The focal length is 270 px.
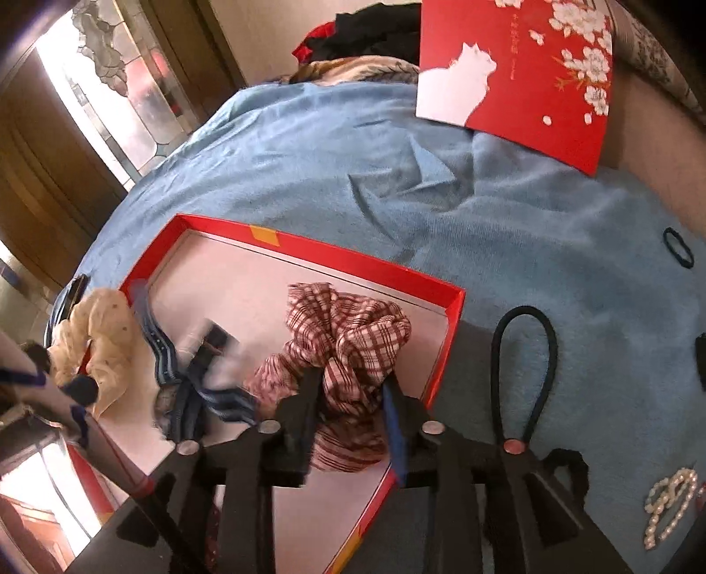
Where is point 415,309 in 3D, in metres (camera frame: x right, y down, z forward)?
(0.037, 0.002, 0.147)

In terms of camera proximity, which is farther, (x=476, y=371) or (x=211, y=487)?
(x=476, y=371)

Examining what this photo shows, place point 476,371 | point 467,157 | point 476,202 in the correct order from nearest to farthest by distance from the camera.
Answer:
point 476,371 → point 476,202 → point 467,157

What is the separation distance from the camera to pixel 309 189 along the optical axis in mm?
220

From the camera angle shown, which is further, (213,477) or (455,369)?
(455,369)

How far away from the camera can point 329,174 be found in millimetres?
230

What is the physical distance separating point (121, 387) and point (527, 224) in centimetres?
33.1

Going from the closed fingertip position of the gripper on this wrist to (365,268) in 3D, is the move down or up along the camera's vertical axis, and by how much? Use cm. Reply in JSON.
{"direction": "up", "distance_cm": 5.7}

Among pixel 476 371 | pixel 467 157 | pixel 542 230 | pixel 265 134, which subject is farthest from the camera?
pixel 265 134

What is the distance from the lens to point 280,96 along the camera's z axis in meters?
0.377

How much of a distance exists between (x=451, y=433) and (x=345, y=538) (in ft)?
0.276

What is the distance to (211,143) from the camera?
38.0cm

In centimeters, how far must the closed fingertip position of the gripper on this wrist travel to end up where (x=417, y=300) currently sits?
5.7

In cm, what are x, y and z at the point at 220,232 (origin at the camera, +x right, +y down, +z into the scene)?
(-10.8, -6.2, 20.5)

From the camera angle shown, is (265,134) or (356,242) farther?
(265,134)

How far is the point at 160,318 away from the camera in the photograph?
0.185 m

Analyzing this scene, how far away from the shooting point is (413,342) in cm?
14.0

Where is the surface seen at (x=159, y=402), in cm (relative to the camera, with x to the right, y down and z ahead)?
(-12.0, 6.2, 13.4)

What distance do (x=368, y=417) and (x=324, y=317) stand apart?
0.050 meters

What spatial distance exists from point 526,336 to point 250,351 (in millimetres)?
163

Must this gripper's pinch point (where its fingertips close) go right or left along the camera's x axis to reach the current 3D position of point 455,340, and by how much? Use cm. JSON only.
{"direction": "right", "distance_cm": 5.8}

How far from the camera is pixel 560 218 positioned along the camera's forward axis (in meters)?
0.163

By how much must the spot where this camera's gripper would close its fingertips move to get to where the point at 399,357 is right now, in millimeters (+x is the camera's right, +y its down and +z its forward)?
(26, -9, 10)

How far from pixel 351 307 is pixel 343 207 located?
0.347 feet

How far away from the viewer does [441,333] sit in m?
0.138

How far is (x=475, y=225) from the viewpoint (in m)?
0.171

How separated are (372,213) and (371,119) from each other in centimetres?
18.8
